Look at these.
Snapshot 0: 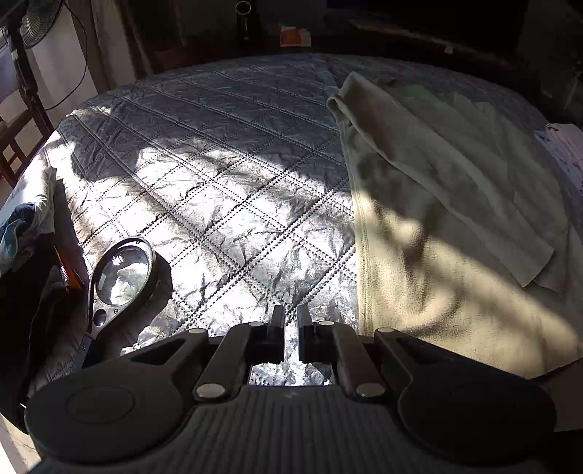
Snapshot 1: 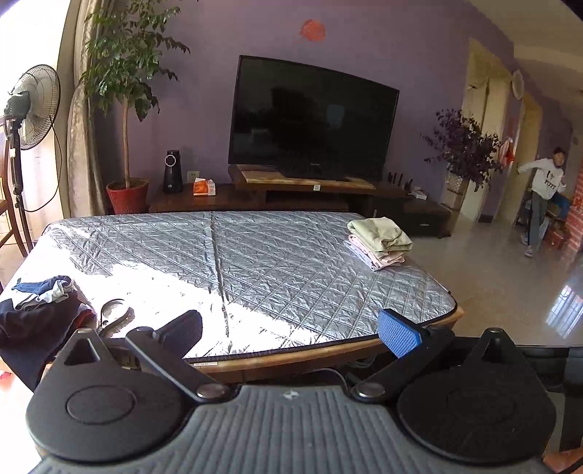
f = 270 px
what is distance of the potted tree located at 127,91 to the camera 1000 millimeters
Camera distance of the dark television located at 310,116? 1464 millimeters
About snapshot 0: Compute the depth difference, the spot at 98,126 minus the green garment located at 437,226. 156 millimeters
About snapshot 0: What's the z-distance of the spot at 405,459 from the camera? 37 millimeters
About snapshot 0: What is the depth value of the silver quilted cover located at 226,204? 246 millimeters
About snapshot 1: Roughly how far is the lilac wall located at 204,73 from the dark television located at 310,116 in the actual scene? 724 millimeters
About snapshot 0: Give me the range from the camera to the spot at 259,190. 256 millimeters
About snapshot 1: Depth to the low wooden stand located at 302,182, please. 1527 millimeters
